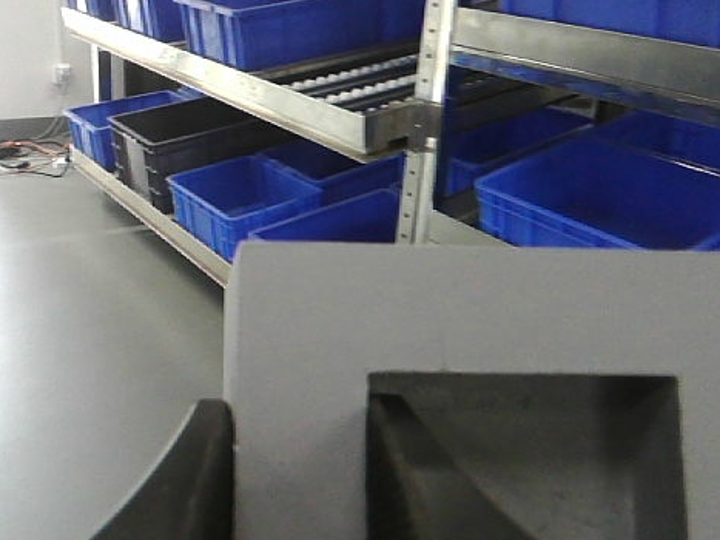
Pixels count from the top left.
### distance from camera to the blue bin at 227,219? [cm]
204.1 centimeters

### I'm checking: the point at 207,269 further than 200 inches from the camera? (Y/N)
N

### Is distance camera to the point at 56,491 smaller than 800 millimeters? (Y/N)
N

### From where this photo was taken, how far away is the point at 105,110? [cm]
291.7 centimeters

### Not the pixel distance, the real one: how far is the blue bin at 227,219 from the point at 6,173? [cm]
176.1 centimeters

